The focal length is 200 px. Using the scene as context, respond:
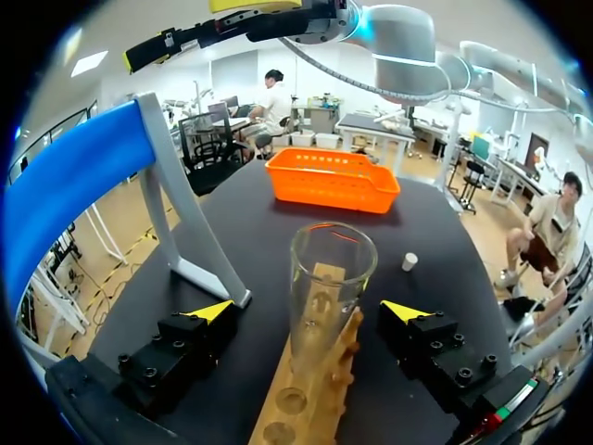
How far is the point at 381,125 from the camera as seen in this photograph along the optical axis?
5.518 ft

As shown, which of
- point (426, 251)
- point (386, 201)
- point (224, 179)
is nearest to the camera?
point (426, 251)

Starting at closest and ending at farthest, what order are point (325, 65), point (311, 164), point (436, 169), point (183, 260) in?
point (183, 260) < point (311, 164) < point (436, 169) < point (325, 65)

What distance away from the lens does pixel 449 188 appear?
230.7 centimetres

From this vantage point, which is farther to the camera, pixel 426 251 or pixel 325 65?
pixel 325 65

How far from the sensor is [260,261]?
309 millimetres

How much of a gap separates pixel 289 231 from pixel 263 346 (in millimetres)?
214

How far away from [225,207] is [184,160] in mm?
1214

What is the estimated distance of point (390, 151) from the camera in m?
3.480

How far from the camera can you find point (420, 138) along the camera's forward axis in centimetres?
394.4

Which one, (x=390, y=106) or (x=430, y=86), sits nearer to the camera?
(x=430, y=86)

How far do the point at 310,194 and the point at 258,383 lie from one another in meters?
0.358

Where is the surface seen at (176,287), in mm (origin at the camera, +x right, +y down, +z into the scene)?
(-205, 90, 255)

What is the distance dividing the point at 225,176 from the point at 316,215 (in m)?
1.139

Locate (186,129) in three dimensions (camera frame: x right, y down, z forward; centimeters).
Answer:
(-93.9, -80.5, 119.5)

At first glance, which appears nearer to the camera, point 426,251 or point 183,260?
point 183,260

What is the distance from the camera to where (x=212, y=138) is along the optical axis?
1.506 m

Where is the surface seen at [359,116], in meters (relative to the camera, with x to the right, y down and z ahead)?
(0.686, -1.469, 2.146)

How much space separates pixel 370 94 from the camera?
3734 mm

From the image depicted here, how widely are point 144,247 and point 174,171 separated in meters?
1.851

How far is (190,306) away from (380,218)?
395 millimetres

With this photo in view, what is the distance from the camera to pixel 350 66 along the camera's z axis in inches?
133.35

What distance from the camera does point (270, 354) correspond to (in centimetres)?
19.6
